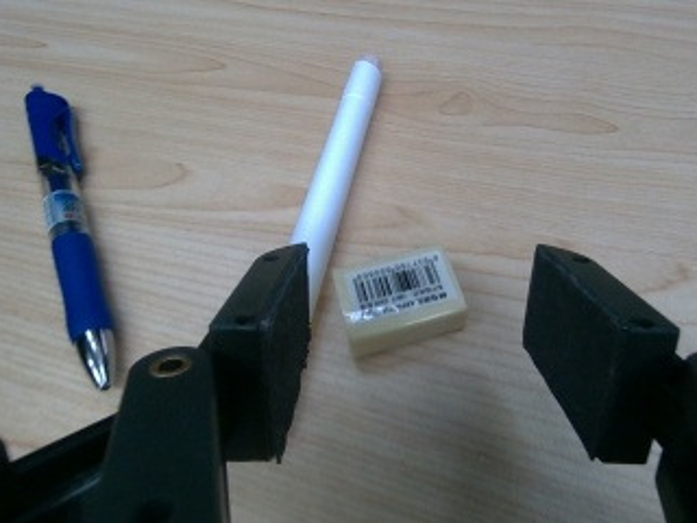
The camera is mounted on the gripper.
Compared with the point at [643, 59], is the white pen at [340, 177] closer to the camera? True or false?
true
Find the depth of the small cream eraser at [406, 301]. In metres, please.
Close to 0.122 m.
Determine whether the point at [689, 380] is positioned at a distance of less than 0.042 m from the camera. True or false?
false
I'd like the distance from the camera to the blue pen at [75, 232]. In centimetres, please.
Close to 15.3 cm.
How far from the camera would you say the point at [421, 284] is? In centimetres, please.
I'd say 12.4 cm.
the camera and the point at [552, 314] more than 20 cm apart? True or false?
false
